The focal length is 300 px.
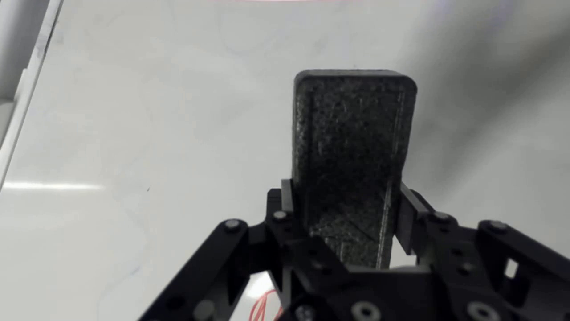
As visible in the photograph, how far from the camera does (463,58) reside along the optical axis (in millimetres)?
249

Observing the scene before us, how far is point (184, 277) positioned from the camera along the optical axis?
0.093m

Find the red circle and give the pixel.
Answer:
(261,306)

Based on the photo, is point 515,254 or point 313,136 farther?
point 313,136

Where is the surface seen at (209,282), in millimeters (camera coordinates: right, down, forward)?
(-21, 36, 90)

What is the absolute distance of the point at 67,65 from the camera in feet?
1.088

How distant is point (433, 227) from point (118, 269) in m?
0.298

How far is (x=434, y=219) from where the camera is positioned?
0.124 metres

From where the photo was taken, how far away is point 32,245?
0.316 metres

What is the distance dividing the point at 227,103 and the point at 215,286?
0.222 m

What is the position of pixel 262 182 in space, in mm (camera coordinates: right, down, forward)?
(-16, 20, 280)

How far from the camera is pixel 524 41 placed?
239 mm

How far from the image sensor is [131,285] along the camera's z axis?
0.983ft

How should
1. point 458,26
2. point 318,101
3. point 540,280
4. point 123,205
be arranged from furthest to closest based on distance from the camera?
point 123,205 → point 458,26 → point 318,101 → point 540,280

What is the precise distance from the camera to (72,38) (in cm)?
33.5

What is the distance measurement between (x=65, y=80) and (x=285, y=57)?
0.241 meters

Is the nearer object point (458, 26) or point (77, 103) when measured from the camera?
point (458, 26)

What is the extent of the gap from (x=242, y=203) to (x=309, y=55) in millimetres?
149
